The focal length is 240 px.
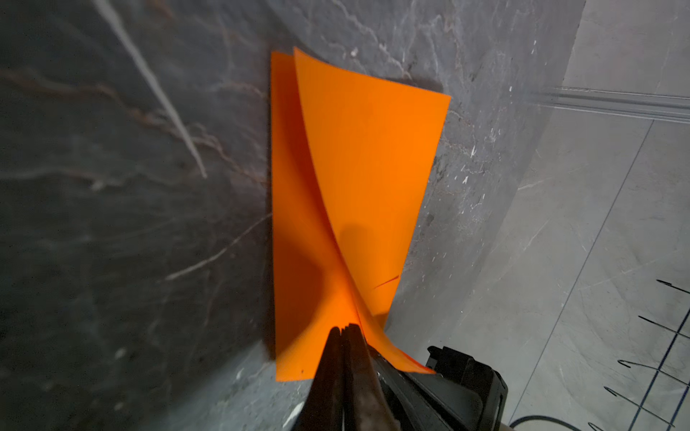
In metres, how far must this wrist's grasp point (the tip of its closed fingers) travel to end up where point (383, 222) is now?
0.053

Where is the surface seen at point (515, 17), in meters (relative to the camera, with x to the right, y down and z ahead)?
(0.118, -0.119, 0.165)

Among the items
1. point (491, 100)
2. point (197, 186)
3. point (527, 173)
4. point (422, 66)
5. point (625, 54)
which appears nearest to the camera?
point (197, 186)

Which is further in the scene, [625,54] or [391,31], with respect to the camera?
[625,54]

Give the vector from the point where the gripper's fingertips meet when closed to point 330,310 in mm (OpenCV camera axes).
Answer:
(-5, -7, 11)

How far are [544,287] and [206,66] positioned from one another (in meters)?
0.784

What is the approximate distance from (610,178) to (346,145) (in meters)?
0.782

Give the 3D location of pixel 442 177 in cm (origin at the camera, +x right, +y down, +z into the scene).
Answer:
(6.8, -1.7, 16.7)

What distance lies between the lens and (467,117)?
0.162 m

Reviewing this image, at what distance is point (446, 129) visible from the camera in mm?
141

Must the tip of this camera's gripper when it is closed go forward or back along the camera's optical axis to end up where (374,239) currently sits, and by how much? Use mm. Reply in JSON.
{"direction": "forward", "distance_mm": 22}

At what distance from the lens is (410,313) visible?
22.9 centimetres

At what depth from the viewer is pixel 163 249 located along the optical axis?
0.052 meters

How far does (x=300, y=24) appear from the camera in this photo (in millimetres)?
57

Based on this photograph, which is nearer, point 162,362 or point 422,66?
point 162,362

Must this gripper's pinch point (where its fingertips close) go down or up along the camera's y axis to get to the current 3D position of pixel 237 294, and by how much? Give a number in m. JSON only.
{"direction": "up", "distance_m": 0.026}

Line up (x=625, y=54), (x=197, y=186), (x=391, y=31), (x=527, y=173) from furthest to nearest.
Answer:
(x=527, y=173), (x=625, y=54), (x=391, y=31), (x=197, y=186)

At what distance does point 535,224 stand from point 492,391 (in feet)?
2.001

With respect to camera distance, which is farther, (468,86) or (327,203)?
(468,86)

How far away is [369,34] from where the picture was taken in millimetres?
74

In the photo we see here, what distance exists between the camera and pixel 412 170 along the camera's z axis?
12.1cm

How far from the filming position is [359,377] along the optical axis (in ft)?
0.232

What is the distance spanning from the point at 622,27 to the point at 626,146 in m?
0.264

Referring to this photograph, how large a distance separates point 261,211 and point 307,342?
64 millimetres

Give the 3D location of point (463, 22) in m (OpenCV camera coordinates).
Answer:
(0.056, -0.080, 0.113)

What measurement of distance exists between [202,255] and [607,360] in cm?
80.9

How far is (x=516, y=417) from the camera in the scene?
57.9 centimetres
